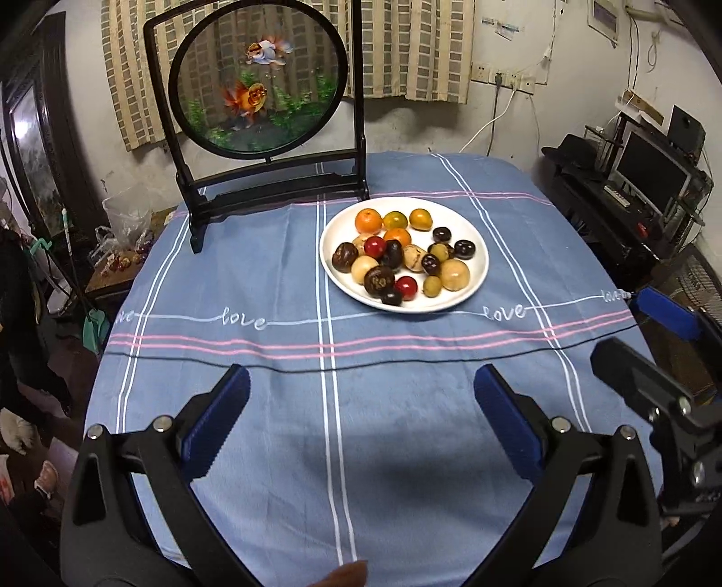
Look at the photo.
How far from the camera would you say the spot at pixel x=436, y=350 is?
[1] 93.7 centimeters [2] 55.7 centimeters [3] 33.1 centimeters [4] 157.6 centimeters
3
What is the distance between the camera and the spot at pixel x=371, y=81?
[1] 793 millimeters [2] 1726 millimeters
1
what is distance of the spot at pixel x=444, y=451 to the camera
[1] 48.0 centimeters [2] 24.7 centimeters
2
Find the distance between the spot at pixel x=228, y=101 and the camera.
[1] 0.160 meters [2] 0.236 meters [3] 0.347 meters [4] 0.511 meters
3
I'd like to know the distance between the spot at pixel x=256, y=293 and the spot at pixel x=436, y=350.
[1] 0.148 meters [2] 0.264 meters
2
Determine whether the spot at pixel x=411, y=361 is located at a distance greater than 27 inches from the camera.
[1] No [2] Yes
1
